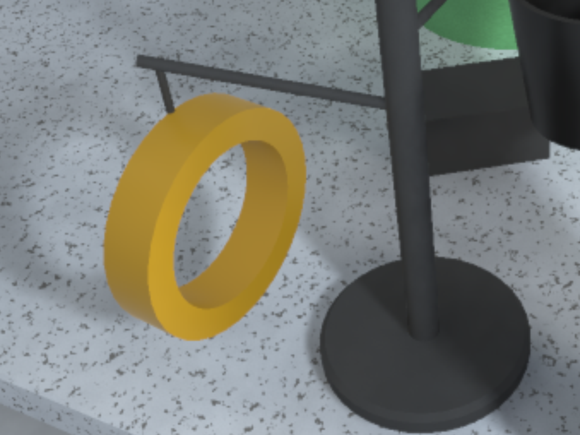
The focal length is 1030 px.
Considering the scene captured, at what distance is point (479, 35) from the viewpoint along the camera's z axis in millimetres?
690

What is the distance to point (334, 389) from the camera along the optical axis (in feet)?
1.64

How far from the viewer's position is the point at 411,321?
1.627ft

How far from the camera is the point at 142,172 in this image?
412 millimetres

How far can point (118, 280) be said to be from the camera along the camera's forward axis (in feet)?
1.39

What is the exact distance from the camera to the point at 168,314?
431mm

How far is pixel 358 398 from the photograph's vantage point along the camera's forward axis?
1.592ft

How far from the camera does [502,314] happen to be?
0.51 metres

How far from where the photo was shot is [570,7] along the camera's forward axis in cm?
48.7

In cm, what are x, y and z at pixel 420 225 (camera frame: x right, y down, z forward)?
(5.7, 0.3, 44.9)
